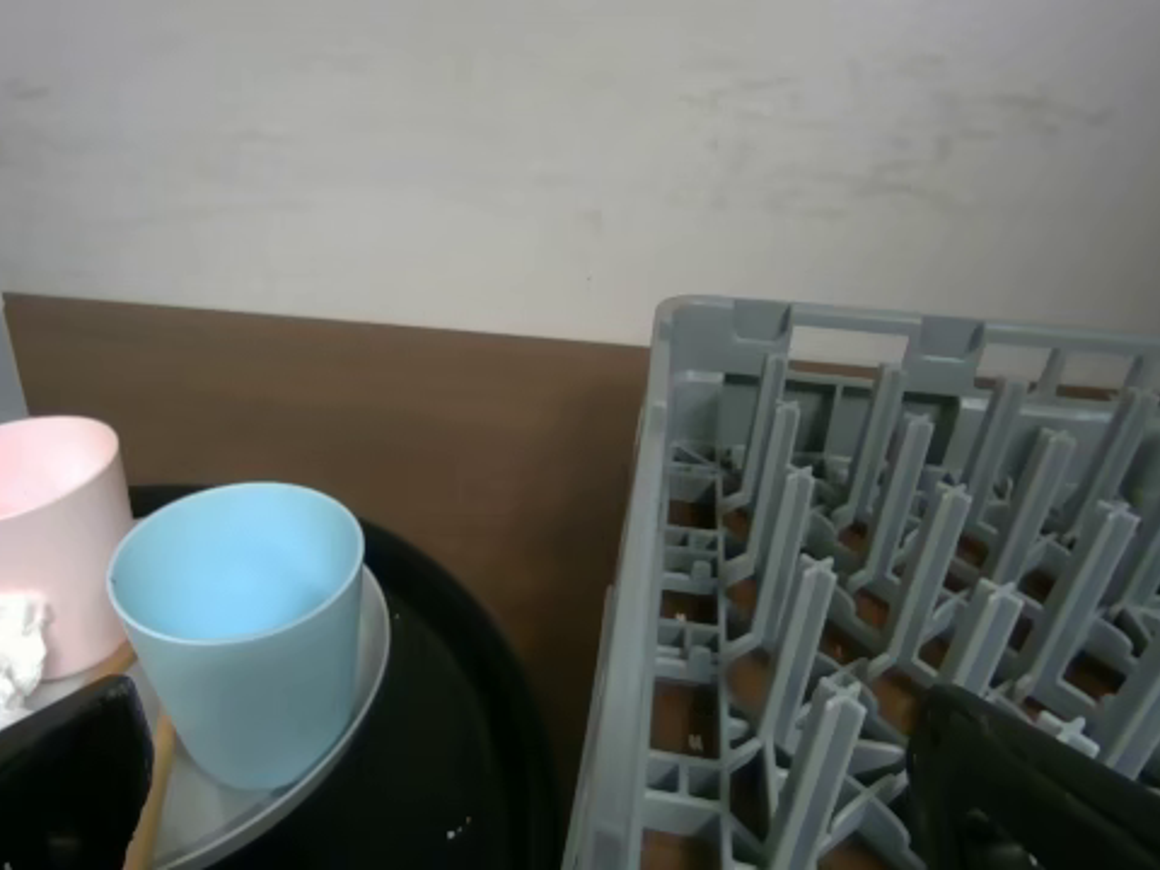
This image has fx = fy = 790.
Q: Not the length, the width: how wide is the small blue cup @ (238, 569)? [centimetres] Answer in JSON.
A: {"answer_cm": 6.6}
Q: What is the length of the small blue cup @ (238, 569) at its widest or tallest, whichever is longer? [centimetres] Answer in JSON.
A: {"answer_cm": 9.7}
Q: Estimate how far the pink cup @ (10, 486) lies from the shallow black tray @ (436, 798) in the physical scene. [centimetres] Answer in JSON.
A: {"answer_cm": 20.9}
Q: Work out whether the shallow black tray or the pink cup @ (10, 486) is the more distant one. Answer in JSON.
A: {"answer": "pink cup"}
